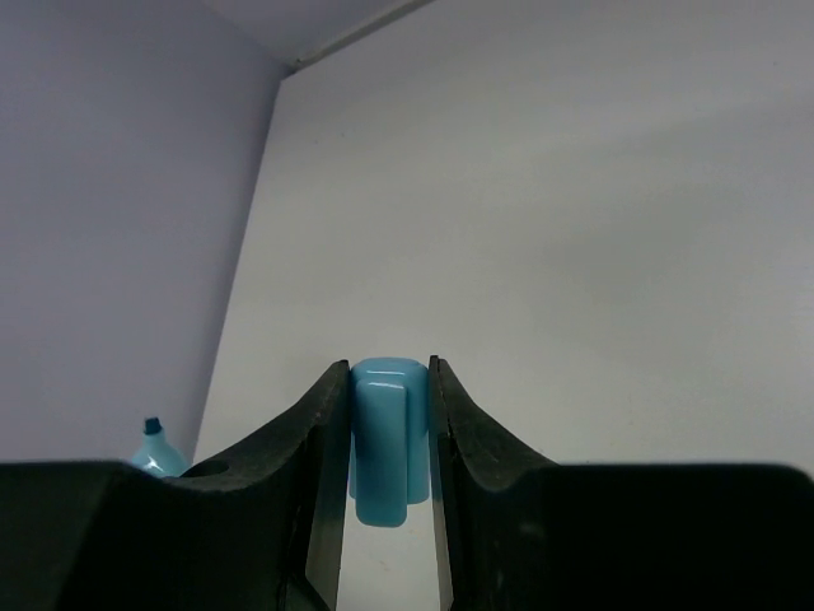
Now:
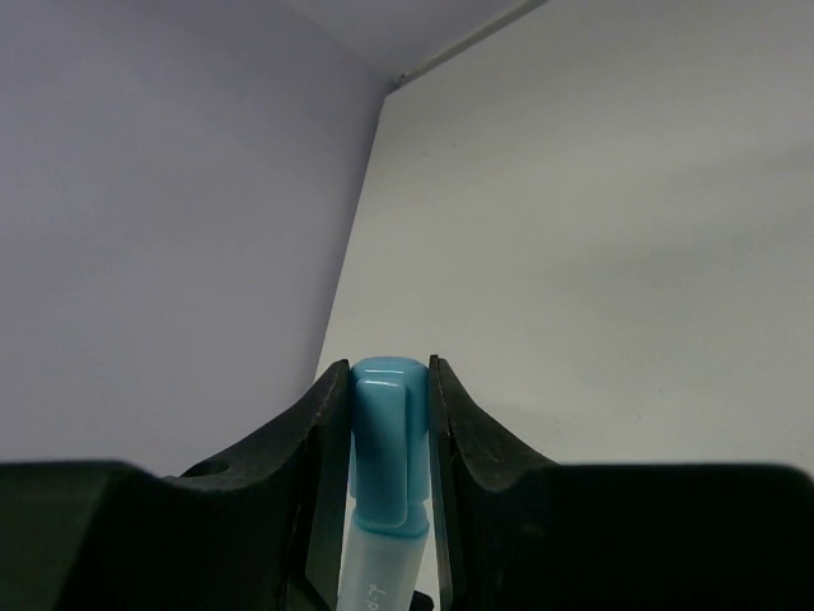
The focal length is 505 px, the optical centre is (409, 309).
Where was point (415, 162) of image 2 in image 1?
[309, 151]
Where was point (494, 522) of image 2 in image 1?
on the gripper
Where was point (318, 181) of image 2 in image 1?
[215, 167]
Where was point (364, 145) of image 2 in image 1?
[261, 131]
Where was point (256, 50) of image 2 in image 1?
[143, 33]
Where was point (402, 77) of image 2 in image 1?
[298, 63]
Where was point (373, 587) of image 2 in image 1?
hidden
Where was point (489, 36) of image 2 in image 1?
[376, 33]
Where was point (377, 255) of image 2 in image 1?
[275, 240]
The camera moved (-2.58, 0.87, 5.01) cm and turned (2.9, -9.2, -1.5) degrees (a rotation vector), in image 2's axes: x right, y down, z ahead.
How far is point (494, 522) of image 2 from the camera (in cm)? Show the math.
Same point in image 1: it moves with the camera, so can't triangulate
Depth ≈ 4.8 cm
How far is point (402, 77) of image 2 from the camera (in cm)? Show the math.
Same point in image 1: (298, 63)
Lens distortion: small
Without the rotation = (298, 63) rotated by (-2.9, 9.2, 1.5) degrees = (388, 97)
Disparity in y = 97 - 77 = 20 px
Pixels from centre = 97 - 309 = -212 px
Depth = (focal length · move down - pixels from centre · move ahead) / disparity = (505 · 0.87 - (-212) · 5.01) / 20 = (439.35 - (-1062.12)) / 20 = 1501.47 / 20 = 75.1 cm
